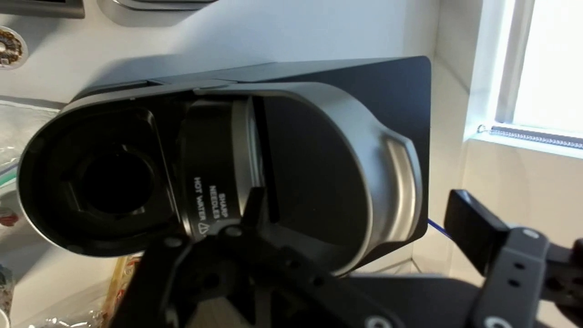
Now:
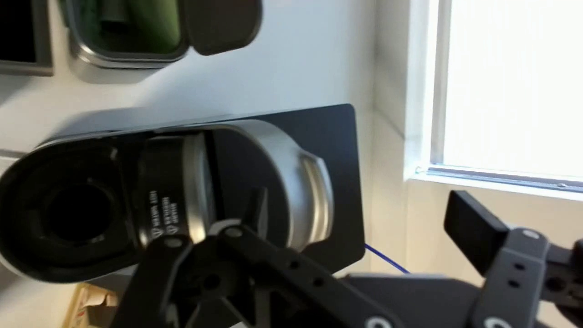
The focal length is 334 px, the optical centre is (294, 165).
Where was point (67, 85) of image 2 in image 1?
[99, 29]
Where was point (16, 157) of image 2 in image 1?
[55, 109]
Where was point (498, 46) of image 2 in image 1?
out of view
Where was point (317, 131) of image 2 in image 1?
[385, 90]
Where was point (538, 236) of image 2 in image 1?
on the gripper
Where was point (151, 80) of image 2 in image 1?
[188, 23]
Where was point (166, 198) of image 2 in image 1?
[213, 187]
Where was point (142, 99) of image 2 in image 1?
[180, 44]
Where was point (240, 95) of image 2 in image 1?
[285, 40]
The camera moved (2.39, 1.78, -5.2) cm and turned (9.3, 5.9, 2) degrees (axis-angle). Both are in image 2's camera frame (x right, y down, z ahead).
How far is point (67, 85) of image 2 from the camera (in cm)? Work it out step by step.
Match in image 1: (99, 29)
Lens distortion: small
Corrected for the turn = (99, 29) rotated by (-9.3, -5.9, -2) degrees = (58, 89)
Shift in x = 58 − 67 = -9 px, too small to triangulate
Depth by eye ≈ 51.5 cm
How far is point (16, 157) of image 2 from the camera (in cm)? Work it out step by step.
Match in image 1: (55, 109)
Lens distortion: small
Corrected for the turn = (55, 109) rotated by (-9.3, -5.9, -2) degrees = (1, 171)
Shift in x = 1 − 16 = -15 px
Pixels from centre = 1 − 294 = -293 px
Depth = (focal length × move right − pixels from centre × move ahead) ÷ shift = (334 × 2.39 − (-293) × (-5.2)) ÷ (-15) = (798.26 − 1523.6) ÷ (-15) = -725.34 ÷ (-15) = 48.4 cm
